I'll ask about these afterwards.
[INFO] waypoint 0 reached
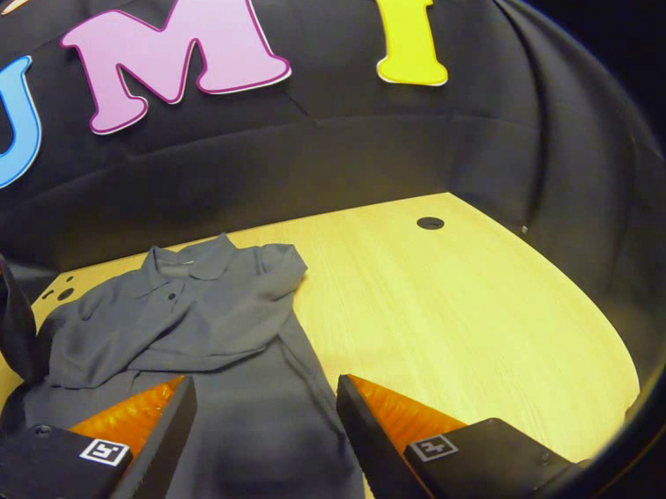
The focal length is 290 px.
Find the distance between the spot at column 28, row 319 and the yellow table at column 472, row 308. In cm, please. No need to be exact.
58 cm

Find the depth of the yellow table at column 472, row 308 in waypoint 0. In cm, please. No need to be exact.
33 cm

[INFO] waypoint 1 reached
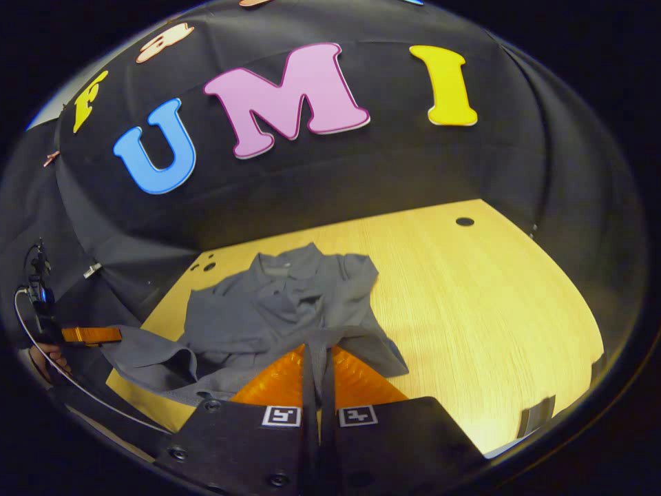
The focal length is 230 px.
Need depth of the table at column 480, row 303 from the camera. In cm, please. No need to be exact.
31 cm

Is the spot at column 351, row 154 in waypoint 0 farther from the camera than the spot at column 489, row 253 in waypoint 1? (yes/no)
yes

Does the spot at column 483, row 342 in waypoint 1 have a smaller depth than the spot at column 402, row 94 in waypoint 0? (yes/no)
yes

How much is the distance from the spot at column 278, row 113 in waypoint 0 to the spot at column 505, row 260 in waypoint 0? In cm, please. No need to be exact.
47 cm

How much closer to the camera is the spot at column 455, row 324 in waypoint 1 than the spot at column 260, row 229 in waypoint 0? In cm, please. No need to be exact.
31 cm

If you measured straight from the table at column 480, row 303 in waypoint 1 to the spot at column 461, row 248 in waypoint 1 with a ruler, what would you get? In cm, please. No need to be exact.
20 cm

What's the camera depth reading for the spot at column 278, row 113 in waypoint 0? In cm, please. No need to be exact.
44 cm

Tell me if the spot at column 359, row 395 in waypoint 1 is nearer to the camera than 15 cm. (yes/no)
yes

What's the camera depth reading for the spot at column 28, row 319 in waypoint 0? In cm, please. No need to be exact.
19 cm

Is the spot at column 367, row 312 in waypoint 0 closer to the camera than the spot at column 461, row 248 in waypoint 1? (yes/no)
yes

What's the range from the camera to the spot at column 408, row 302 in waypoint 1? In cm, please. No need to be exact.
38 cm

